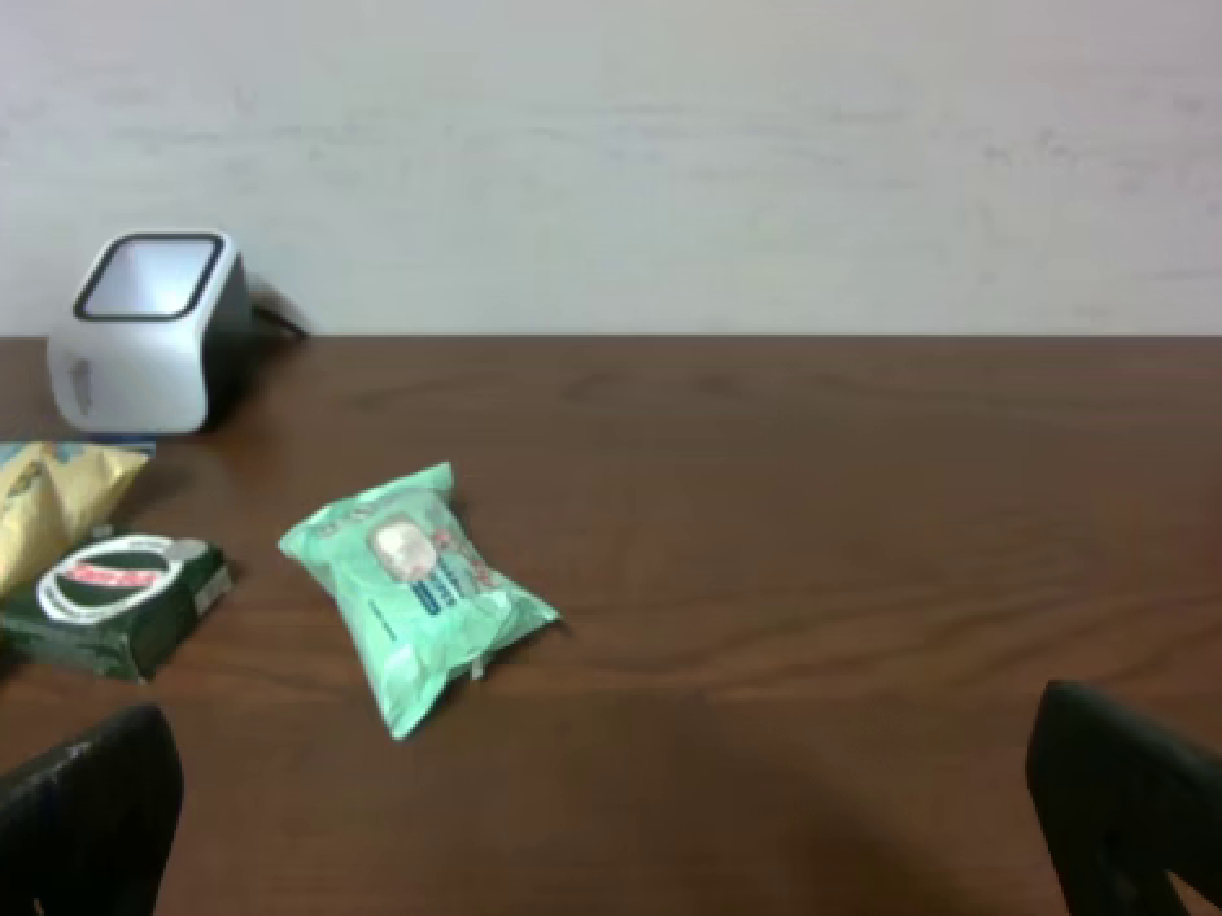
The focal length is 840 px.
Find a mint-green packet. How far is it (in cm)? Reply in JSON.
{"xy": [431, 608], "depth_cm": 31.4}
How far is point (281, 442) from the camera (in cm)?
48.0
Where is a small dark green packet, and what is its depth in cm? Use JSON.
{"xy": [105, 613], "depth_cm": 31.8}
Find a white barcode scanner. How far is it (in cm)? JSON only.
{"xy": [156, 349], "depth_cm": 45.9}
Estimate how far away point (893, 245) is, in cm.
58.3
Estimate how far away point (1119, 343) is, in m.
0.61
